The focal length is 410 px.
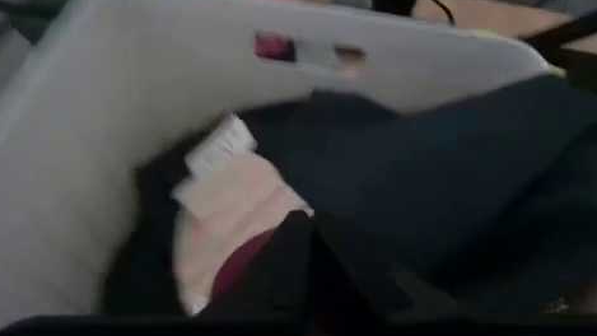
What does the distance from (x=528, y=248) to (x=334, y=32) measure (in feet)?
0.560

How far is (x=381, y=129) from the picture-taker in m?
0.230

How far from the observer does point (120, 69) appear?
30.0 cm

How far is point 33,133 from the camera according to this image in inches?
8.83

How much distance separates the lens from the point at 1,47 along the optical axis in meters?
1.543

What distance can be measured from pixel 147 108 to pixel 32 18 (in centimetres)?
18.1

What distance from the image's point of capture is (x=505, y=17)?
0.604m

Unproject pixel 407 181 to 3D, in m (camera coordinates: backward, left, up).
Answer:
(-0.200, -0.052, -0.006)

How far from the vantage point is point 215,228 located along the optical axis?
0.720 ft

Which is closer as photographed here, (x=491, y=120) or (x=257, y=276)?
(x=257, y=276)

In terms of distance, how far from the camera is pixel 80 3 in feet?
0.843

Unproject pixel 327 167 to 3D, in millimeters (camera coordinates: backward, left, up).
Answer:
(-217, -15, 0)

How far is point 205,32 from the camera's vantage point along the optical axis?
0.293 metres

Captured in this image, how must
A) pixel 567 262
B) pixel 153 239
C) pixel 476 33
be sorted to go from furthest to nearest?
1. pixel 153 239
2. pixel 476 33
3. pixel 567 262

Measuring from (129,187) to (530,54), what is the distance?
30.6cm

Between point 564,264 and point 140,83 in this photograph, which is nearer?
point 564,264

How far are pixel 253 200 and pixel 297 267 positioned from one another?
5.77 inches
